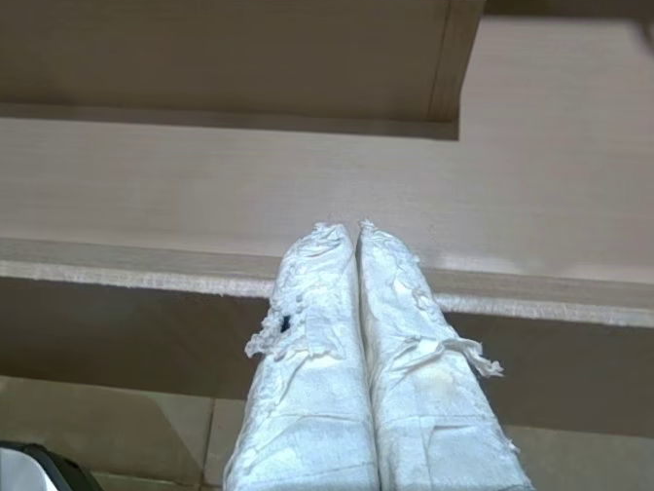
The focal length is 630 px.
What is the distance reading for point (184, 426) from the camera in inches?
24.31

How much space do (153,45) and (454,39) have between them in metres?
0.184

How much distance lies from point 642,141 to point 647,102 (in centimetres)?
3.2

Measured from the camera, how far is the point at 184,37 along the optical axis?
0.391 metres

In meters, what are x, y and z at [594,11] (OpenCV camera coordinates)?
(0.199, -0.174, 0.487)

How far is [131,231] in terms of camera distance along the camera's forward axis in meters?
0.430

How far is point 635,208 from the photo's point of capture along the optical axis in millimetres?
424

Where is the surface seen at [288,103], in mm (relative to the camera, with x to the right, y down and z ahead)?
(-27, -98, 445)

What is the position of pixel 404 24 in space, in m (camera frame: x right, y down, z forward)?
(0.043, -0.124, 0.366)

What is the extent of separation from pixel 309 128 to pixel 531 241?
0.562ft

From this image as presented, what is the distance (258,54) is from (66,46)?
125mm

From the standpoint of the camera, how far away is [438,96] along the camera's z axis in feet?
1.396

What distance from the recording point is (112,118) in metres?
0.466

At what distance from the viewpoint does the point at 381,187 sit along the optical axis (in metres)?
0.437

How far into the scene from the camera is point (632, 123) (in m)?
0.450

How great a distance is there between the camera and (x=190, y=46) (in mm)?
398

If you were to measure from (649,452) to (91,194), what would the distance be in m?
0.553

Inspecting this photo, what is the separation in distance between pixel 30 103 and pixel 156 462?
35.4cm
